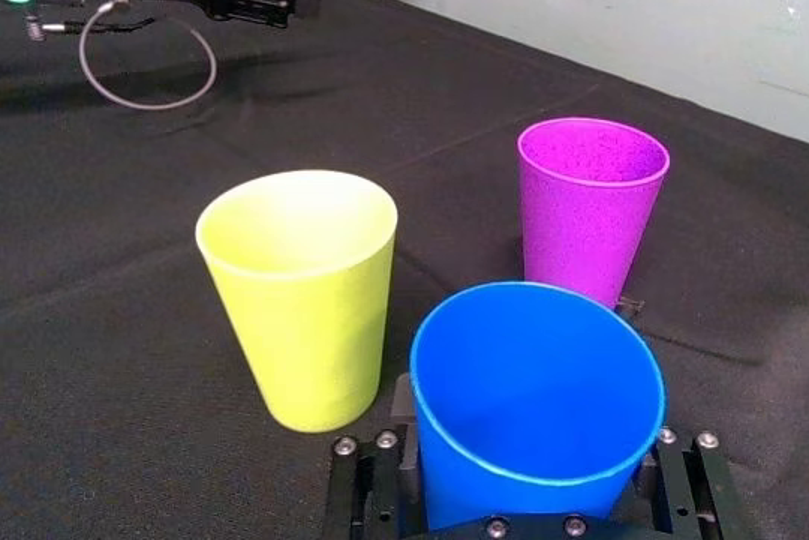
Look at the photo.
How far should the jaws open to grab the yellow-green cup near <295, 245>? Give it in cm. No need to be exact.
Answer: 5 cm.
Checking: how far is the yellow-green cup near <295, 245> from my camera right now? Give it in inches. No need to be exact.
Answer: 9 in.
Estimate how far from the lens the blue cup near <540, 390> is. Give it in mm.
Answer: 178 mm.
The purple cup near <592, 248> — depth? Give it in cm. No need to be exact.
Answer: 24 cm.
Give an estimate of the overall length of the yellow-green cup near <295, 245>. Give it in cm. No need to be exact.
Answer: 9 cm.
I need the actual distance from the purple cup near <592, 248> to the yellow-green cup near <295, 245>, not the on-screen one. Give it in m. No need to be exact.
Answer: 0.12 m.
